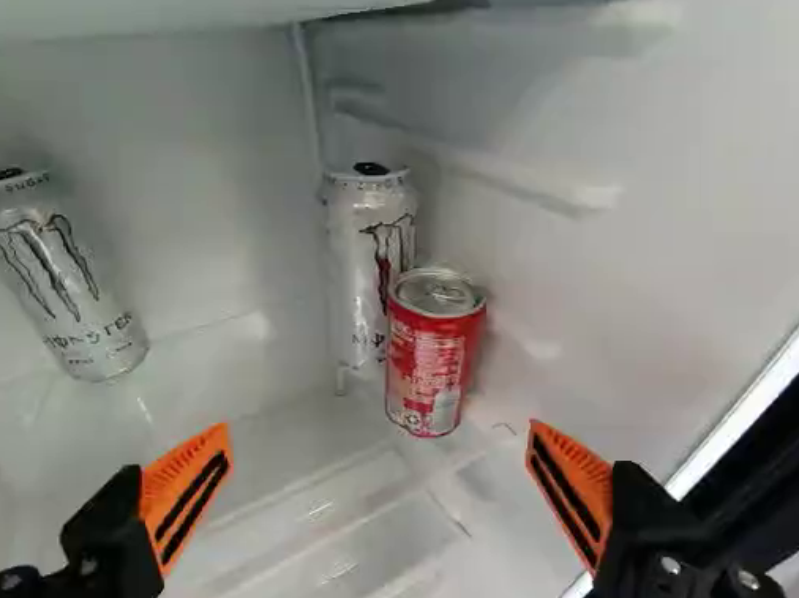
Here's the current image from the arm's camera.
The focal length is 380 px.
The overall length of the short red can at [431, 357] works out to eleven centimetres.
The width of the short red can at [431, 357] is five centimetres.
